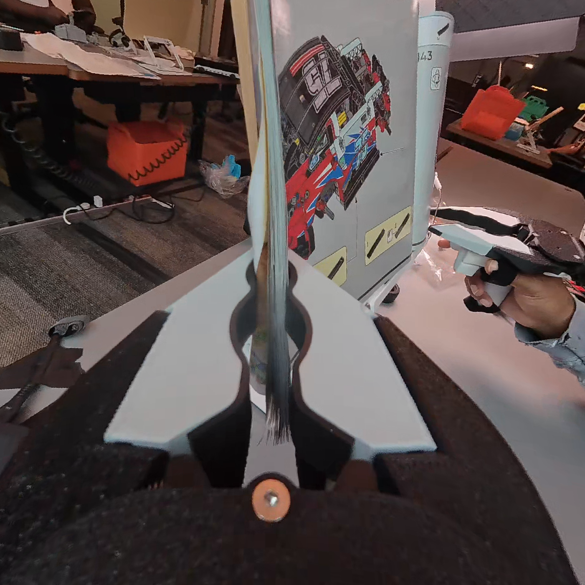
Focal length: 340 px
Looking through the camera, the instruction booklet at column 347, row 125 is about 0.19 m away.
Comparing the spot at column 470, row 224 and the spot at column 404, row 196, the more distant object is the spot at column 470, row 224.
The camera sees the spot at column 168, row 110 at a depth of 2.69 m.
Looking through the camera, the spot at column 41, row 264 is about 1.30 m away.
